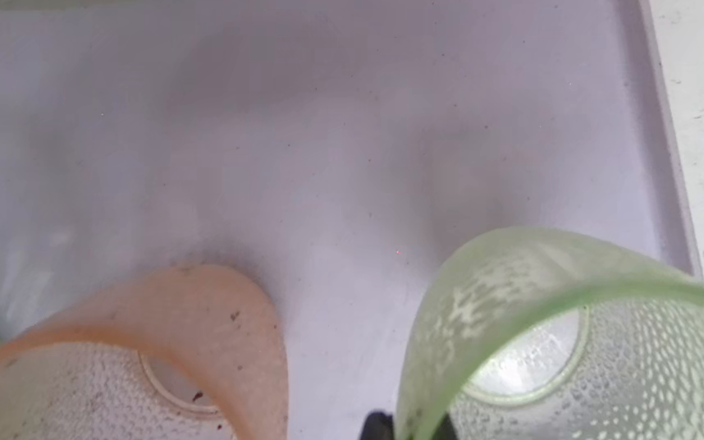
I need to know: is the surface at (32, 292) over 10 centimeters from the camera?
yes
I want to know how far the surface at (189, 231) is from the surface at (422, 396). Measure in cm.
about 12.3 centimeters
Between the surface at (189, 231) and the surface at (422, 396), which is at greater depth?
the surface at (189, 231)
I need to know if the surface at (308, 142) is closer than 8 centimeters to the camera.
no
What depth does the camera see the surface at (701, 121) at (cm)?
about 17.7 centimeters
